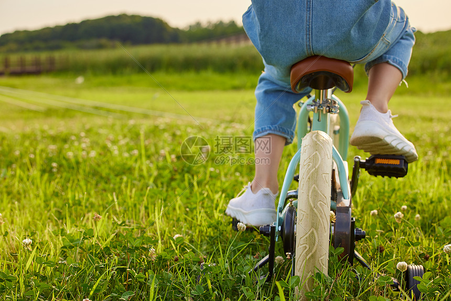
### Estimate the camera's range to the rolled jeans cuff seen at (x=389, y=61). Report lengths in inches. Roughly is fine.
Maybe 41 in.

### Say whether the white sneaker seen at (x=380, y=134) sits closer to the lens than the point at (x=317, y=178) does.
nope

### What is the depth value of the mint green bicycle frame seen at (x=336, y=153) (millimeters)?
It's roughly 932 mm from the lens.

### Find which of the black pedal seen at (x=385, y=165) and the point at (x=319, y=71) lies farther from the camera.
the black pedal seen at (x=385, y=165)

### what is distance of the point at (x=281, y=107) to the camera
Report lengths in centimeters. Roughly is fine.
Its depth is about 111 cm.

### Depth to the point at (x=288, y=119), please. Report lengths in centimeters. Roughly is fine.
Somewhere near 111 cm.

